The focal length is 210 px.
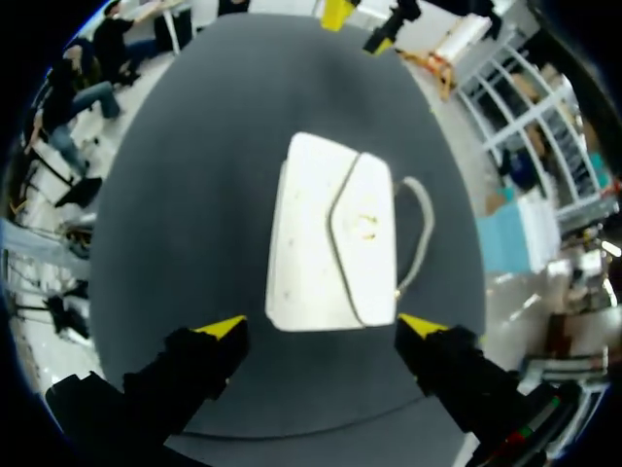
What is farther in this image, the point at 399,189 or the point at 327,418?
the point at 399,189

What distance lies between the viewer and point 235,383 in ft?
0.605

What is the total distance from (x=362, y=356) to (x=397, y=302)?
0.087 metres

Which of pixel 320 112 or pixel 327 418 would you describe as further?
pixel 320 112

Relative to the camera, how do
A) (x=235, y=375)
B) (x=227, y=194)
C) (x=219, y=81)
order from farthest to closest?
1. (x=219, y=81)
2. (x=227, y=194)
3. (x=235, y=375)

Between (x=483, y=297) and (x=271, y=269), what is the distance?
41.6cm

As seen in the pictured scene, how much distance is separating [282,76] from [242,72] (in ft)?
0.272

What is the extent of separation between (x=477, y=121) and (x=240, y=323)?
11.811 feet

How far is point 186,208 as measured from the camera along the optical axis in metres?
0.213

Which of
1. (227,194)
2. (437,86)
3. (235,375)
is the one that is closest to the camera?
(235,375)

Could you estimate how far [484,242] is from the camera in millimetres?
1346

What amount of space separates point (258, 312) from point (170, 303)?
0.107m

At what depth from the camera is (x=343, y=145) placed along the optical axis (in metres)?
0.295

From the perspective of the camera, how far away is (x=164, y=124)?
0.223 m

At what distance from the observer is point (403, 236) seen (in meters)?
0.287

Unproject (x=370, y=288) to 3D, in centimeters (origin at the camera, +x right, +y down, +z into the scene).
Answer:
(4.8, 4.5, 19.5)

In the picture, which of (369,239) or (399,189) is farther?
(399,189)

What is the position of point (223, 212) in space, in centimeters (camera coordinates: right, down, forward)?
(-11.7, -3.6, 22.6)

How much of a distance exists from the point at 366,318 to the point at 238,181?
0.713 feet

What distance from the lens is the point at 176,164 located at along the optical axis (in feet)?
0.719

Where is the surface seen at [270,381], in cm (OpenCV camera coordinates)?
(-5.9, 16.2, 19.6)

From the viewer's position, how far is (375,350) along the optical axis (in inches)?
9.39

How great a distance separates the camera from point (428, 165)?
1.128 feet
